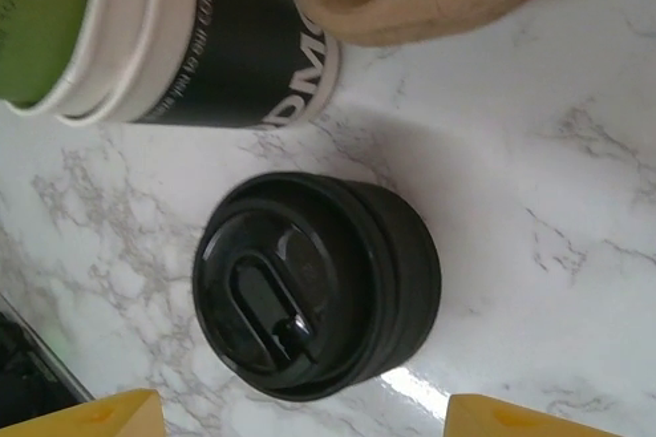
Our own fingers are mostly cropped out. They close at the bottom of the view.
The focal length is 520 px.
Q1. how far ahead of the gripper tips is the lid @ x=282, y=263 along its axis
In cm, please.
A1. 9.3

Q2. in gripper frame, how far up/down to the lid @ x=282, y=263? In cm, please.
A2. down by 2.2

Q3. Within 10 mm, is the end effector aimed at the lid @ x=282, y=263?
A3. no

